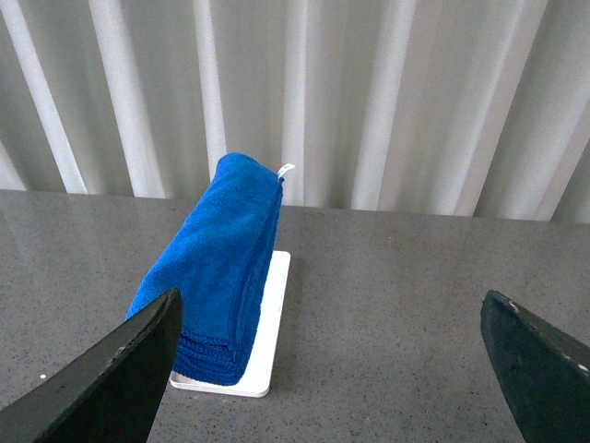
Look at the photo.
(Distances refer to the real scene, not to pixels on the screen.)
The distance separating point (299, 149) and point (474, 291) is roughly 14.3 inches.
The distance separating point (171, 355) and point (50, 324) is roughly 18.0 inches.
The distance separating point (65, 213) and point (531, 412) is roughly 30.2 inches.
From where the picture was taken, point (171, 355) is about 3.7 inches away.
